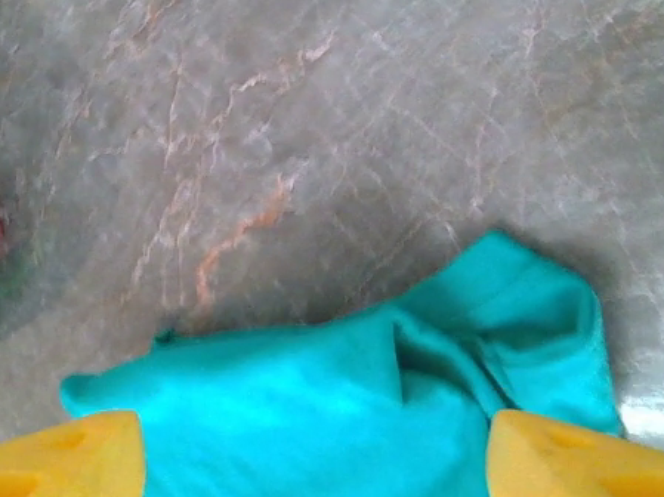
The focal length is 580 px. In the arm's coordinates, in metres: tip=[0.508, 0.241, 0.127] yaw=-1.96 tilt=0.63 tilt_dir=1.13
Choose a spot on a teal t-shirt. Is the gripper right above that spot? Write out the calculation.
Teal t-shirt: at (315, 453)
Where the gripper would land: (518, 225)
Gap right in the image: about -0.050 m
Gap up in the image: about -0.092 m
Image right, in the arm's axes = (cos(yaw), sin(yaw)) = (cos(-1.96), sin(-1.96)) = (-0.379, -0.925)
Image up, in the arm's axes = (-sin(yaw), cos(yaw)) = (0.925, -0.379)
Move = gap right * image right + gap up * image up = -0.050 * (-0.379, -0.925) + (-0.092) * (0.925, -0.379) = (-0.066, 0.081) m
Target = tip + move = (0.508, 0.241) + (-0.066, 0.081) = (0.442, 0.322) m
Length of the move = sqrt((-0.066)^2 + 0.081^2) = 0.104 m
Lined up (within 0.02 m)? 0.104 >= 0.02, so no
